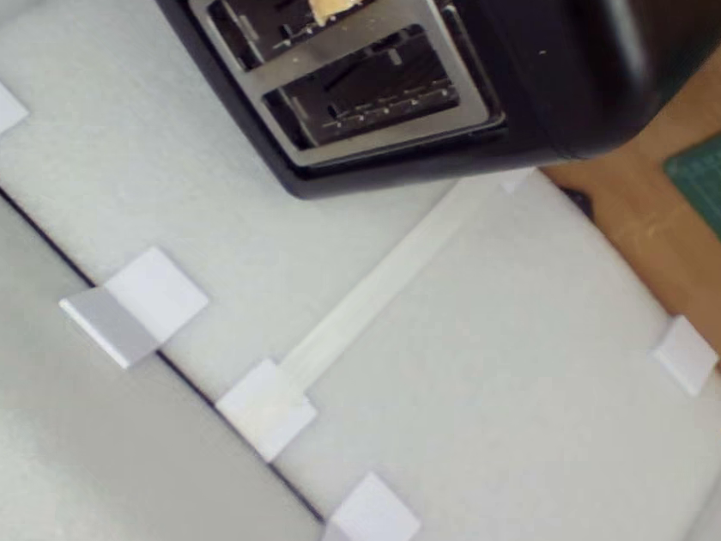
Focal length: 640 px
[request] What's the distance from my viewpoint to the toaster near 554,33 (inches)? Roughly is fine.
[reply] I'd say 12 inches.
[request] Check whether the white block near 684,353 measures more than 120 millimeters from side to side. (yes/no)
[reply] No
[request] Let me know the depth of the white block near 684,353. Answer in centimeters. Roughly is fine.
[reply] 78 centimeters, roughly.
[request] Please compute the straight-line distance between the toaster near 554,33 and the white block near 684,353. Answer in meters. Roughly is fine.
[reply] About 0.58 meters.
